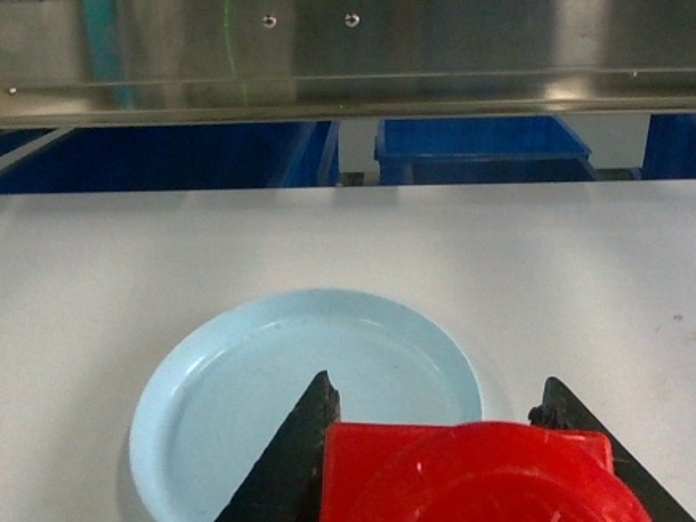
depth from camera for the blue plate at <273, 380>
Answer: 37.9 centimeters
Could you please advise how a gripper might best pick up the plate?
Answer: Grip it gently by the rim.
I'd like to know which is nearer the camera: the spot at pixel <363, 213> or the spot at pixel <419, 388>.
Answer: The spot at pixel <419, 388>
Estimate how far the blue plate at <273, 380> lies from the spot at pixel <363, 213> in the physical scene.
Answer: 19.0 centimeters
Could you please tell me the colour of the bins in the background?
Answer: Dark blue
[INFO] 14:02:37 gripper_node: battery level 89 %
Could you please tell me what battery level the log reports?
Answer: The log reports a battery level of 89 %.
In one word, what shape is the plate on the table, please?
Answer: Round
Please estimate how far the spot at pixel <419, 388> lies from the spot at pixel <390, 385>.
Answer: 1.7 centimeters
